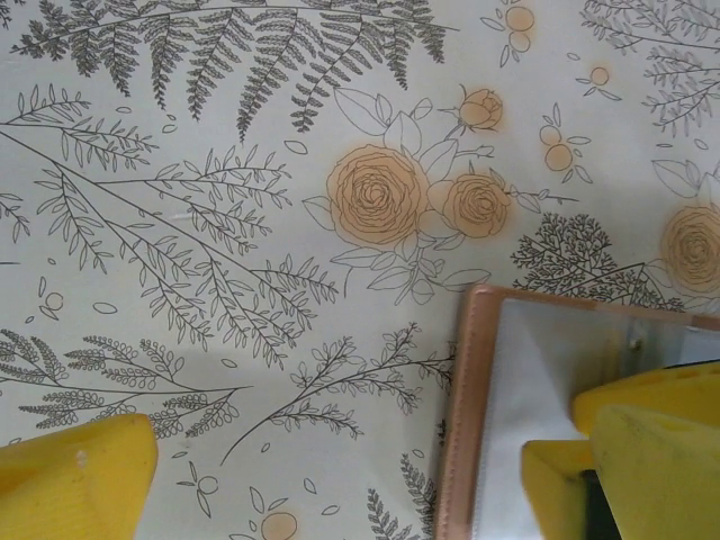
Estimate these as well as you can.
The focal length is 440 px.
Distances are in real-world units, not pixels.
Measured point to point, pixel (107, 287) and pixel (343, 485) are 11.3 cm apart.
The distance of pixel (281, 437) from pixel (214, 473) is about 2.7 cm.
The z-distance from the camera to pixel (107, 287) is 15.5 cm.
Measured from the camera, pixel (343, 485) is 16.5 cm away.
Out of pixel (170, 324) and pixel (588, 516), the one further from the camera is pixel (170, 324).
From where the picture was taken, pixel (150, 182) is about 15.8 cm away.
